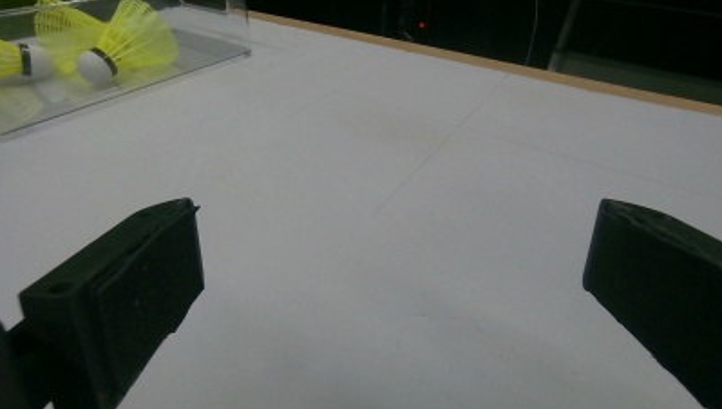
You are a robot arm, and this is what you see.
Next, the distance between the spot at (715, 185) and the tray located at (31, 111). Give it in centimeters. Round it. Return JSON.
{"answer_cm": 49}

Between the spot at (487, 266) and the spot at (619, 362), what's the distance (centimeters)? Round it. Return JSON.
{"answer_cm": 6}

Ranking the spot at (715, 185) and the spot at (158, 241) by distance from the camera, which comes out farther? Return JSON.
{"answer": "spot at (715, 185)"}

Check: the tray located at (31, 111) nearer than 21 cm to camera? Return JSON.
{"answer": false}

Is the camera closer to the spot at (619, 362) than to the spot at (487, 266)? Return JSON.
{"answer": true}

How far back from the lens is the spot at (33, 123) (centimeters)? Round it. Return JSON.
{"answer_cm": 29}

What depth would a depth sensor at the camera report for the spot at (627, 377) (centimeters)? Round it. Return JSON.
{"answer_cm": 15}

